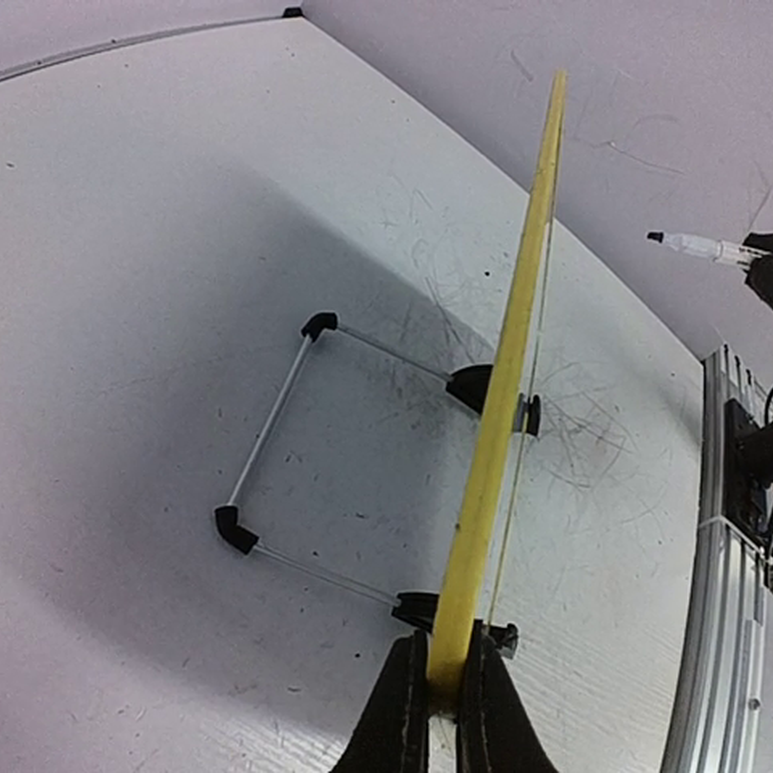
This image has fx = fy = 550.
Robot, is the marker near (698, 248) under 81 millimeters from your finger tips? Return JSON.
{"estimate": false}

